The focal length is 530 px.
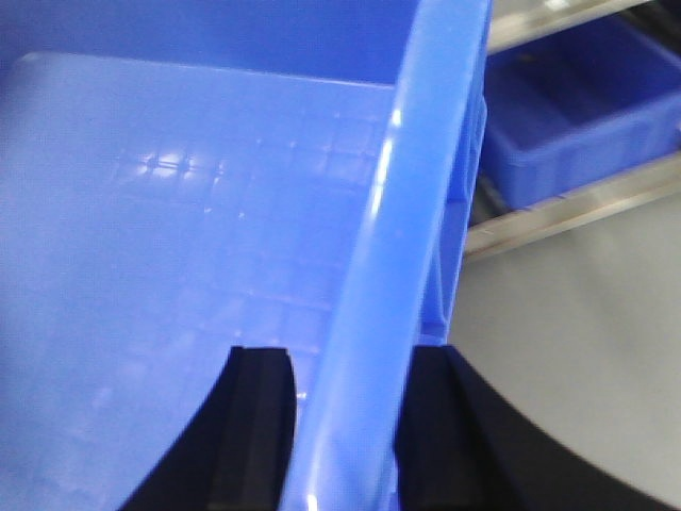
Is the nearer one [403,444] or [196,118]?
[403,444]

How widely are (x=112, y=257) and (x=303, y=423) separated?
21.9 centimetres

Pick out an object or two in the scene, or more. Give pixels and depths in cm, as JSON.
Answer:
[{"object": "smooth inner floor", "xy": [171, 213], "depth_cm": 29.3}]

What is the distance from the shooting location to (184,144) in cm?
30.7

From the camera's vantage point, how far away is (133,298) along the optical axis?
10.82 inches

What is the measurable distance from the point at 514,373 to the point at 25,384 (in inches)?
41.91

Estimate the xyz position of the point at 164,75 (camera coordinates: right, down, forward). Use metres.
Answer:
(-0.109, -0.101, 0.328)

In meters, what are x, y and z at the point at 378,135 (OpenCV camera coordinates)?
(0.024, -0.063, 0.324)

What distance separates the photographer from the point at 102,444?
0.26 metres

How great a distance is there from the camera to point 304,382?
29.4 centimetres

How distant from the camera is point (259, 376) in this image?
95 millimetres

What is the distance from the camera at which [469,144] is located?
22.8cm

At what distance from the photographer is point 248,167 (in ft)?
0.97

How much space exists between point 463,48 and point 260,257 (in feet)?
0.54

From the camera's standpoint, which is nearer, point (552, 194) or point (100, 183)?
point (100, 183)

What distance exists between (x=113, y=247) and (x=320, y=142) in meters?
0.13

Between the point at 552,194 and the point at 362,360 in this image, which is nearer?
the point at 362,360

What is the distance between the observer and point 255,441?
0.267 ft
